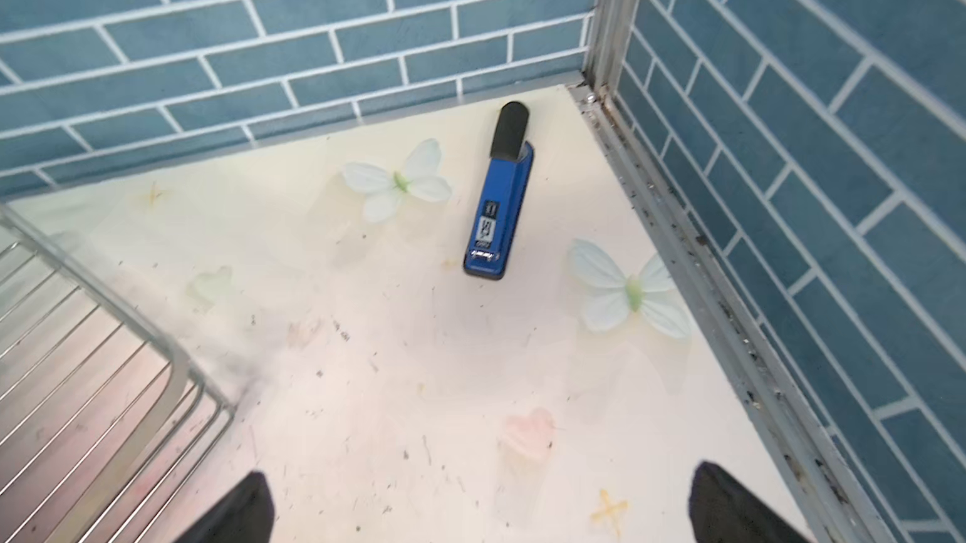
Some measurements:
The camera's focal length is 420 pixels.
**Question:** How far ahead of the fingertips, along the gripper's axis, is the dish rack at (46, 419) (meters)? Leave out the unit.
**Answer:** 0.174

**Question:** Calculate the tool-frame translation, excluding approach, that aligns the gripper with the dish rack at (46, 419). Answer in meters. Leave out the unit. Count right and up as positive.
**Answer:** (-0.325, -0.166)

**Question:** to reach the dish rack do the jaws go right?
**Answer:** No

